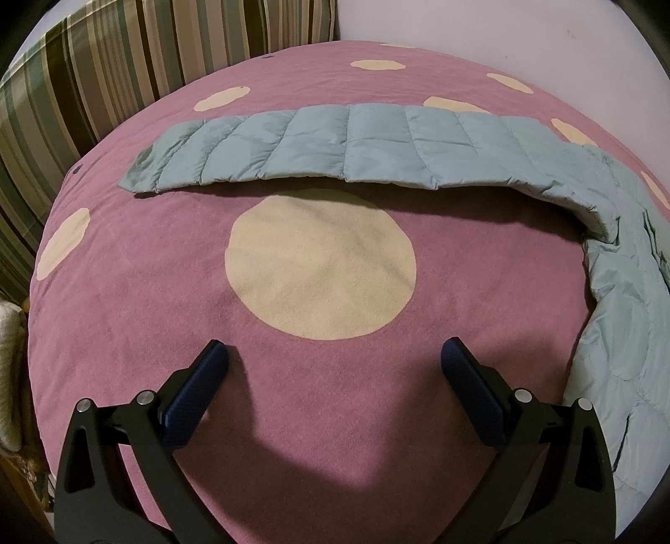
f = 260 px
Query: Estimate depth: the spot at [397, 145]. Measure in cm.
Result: Roughly 16.7 cm.
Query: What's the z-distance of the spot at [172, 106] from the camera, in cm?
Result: Roughly 37.1 cm.
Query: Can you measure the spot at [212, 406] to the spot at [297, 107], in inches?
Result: Roughly 11.8 in.
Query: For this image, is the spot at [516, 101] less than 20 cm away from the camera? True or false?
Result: False.
